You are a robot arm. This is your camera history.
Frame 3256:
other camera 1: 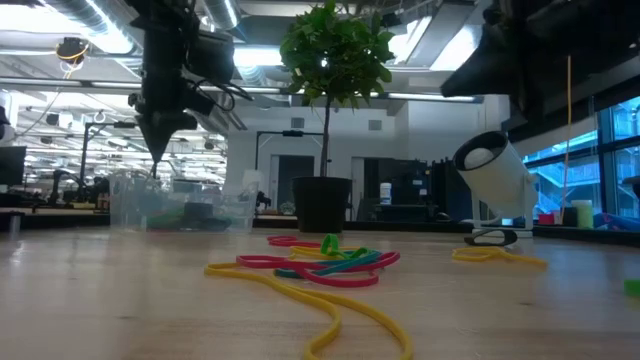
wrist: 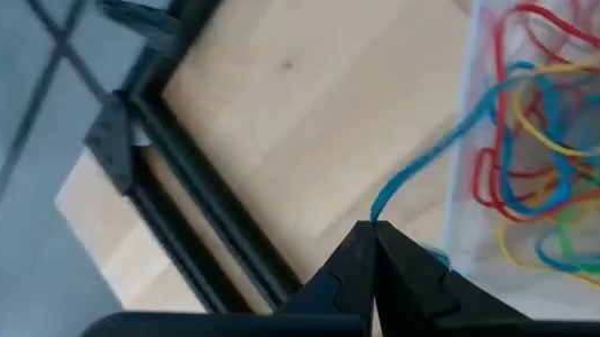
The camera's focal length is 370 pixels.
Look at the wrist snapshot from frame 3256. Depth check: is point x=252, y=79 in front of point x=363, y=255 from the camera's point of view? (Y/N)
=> N
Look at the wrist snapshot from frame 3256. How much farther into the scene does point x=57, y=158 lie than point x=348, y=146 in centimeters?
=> 137.7 centimetres
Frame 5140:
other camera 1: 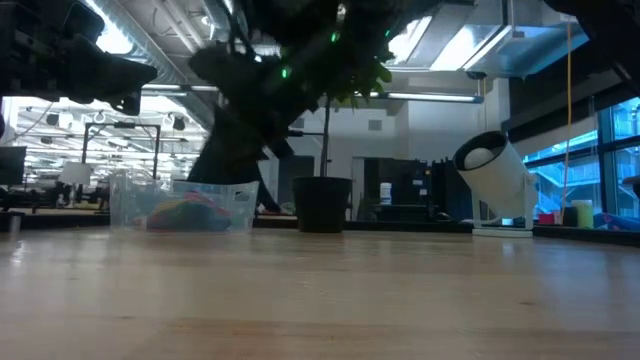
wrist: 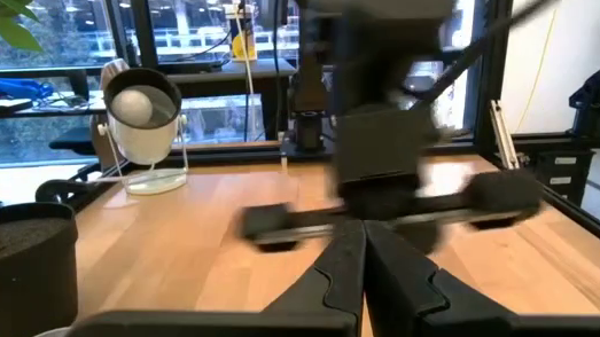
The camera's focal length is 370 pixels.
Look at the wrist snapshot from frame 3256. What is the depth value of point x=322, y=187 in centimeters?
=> 24.0 centimetres
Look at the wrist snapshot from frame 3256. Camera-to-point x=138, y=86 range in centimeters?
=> 27.8 centimetres
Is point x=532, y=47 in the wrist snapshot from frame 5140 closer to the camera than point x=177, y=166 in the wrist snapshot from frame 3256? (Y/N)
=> N
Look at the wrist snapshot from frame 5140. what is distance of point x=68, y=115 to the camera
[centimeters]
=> 194.6 centimetres
